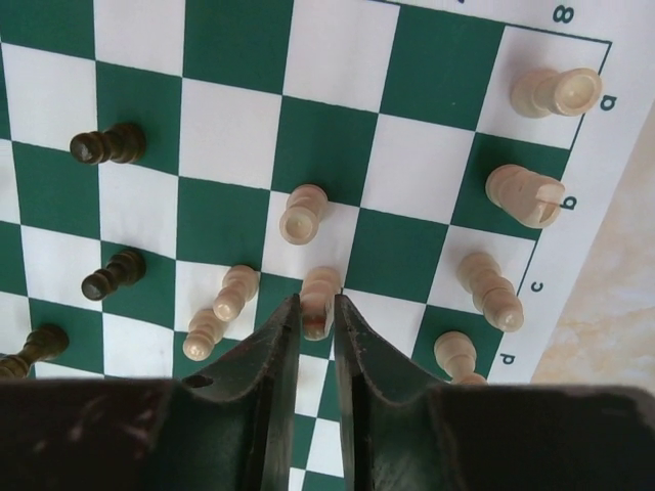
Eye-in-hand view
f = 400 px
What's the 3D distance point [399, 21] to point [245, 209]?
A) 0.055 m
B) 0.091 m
B
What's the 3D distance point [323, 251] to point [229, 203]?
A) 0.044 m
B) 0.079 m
A
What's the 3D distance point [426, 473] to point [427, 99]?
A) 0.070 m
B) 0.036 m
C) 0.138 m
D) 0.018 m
C
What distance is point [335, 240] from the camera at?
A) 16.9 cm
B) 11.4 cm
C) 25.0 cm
A
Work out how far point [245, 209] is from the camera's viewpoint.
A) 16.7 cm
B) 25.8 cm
A
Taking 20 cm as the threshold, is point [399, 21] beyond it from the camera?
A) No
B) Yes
A
